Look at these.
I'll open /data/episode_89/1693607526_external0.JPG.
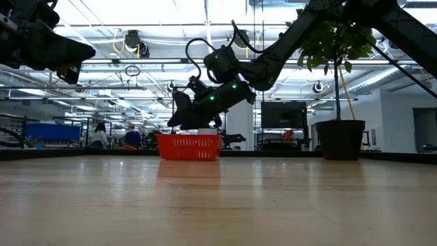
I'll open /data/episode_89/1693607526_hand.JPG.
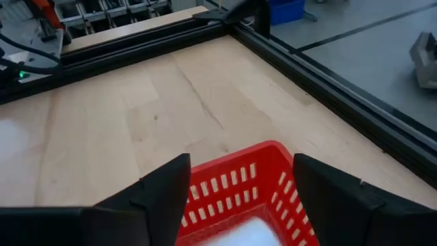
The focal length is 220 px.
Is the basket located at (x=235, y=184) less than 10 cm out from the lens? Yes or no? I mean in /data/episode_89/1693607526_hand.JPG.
No.

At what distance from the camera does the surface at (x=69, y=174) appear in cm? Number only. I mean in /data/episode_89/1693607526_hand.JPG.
21.2

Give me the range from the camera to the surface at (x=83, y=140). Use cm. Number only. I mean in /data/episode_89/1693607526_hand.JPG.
24.3

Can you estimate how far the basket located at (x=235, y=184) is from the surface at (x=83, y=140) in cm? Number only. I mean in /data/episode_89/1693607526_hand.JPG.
19.0

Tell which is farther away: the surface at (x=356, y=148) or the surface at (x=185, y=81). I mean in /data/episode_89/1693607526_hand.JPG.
surface at (x=185, y=81)

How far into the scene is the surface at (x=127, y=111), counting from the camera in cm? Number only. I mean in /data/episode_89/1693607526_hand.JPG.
27.1

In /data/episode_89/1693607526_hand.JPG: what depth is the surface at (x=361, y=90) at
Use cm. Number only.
152.1

